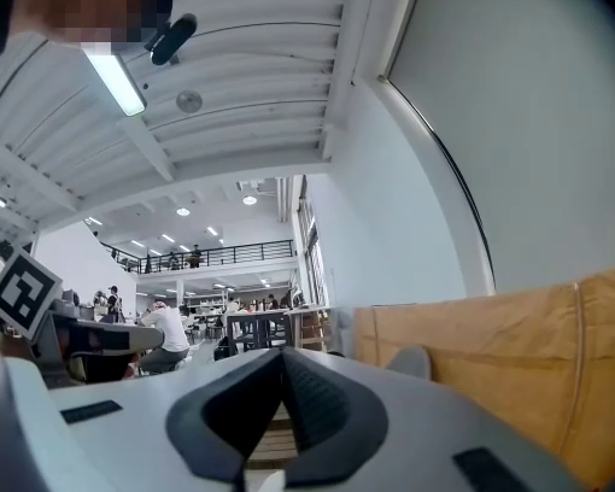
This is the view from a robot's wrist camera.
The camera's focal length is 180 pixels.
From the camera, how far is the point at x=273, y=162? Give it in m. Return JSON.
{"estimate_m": 2.035}
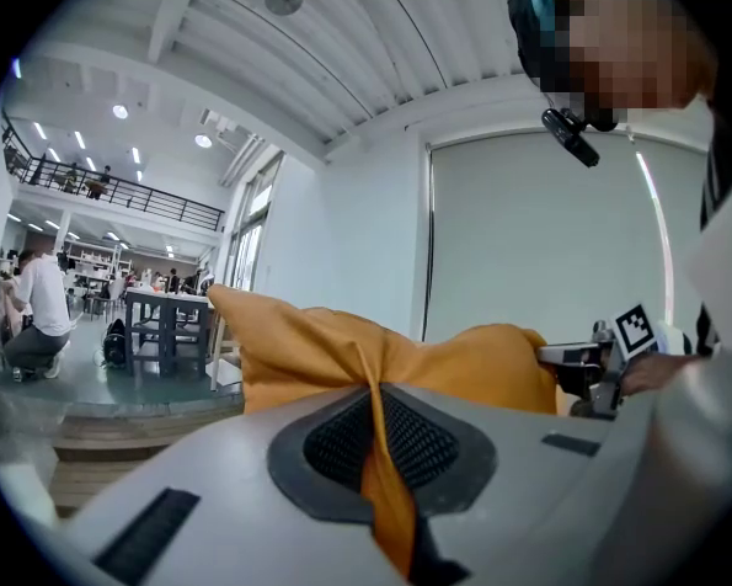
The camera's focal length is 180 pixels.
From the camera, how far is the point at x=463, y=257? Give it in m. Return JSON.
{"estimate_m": 1.113}
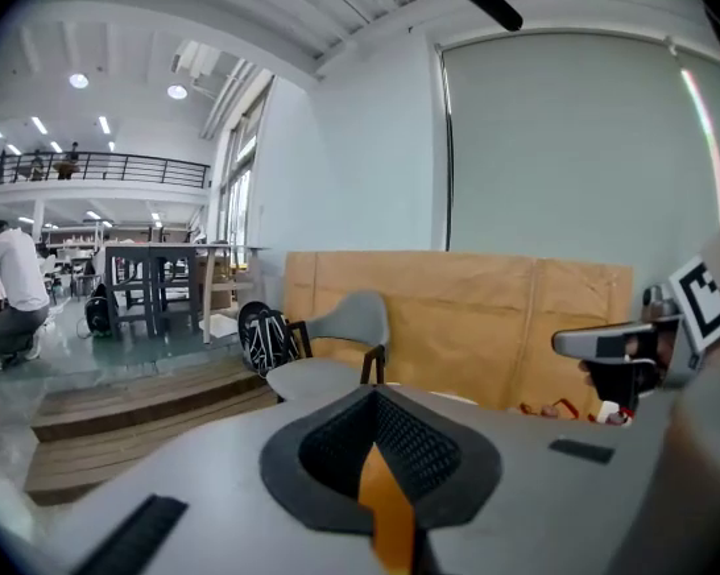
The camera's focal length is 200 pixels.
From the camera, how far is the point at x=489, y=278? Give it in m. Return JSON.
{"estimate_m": 0.703}
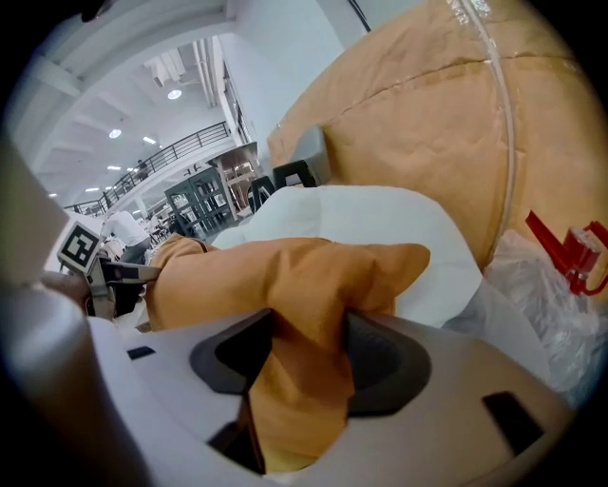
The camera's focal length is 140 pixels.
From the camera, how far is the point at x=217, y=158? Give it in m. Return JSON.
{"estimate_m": 1.254}
